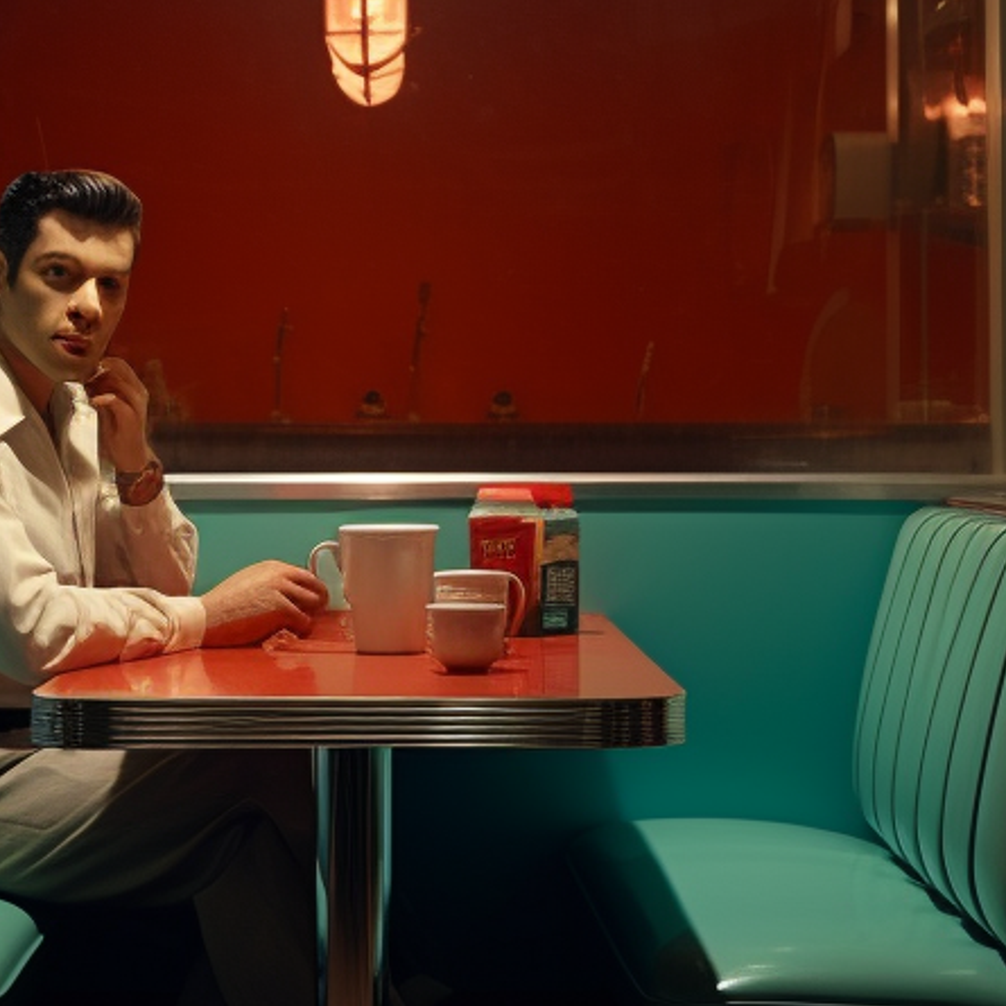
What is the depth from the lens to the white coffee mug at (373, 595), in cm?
244.1
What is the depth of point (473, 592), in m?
2.303
